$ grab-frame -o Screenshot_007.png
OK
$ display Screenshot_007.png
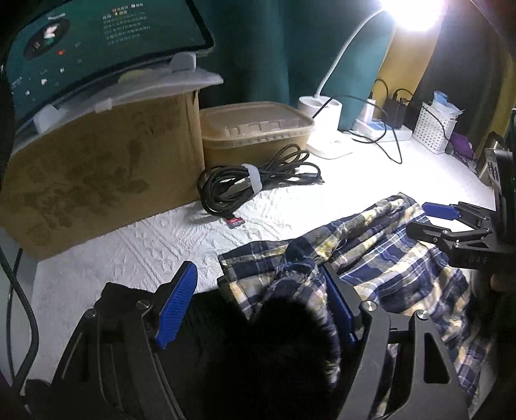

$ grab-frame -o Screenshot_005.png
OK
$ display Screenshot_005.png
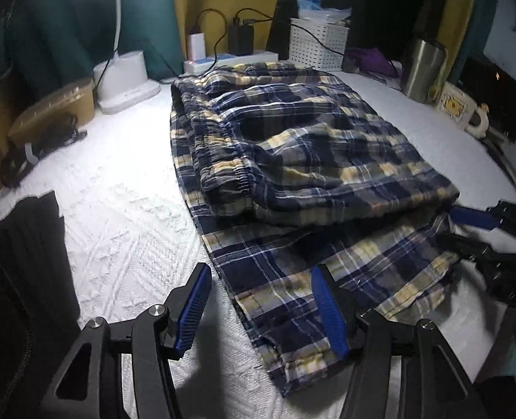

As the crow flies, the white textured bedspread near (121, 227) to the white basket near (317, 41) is 43.9 centimetres.
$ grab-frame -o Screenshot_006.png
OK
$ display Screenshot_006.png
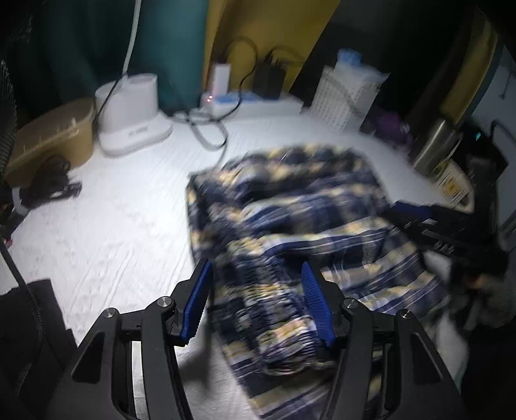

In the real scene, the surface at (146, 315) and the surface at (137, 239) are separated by 9.4 centimetres, point to point.
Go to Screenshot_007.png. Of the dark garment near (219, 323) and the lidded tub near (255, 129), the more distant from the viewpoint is the lidded tub.
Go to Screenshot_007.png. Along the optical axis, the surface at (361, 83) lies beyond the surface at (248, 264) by 13.0 centimetres.
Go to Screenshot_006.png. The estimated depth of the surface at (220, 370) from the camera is 9.6 centimetres.
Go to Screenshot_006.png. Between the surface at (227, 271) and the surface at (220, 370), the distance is 6.8 centimetres.
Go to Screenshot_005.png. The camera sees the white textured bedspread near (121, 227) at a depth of 13.2 centimetres.
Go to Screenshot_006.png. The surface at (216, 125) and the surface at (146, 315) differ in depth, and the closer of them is the surface at (146, 315).
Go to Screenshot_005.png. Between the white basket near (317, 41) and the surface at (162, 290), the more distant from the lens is the white basket near (317, 41).
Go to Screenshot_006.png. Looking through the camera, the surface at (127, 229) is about 14.0 centimetres away.
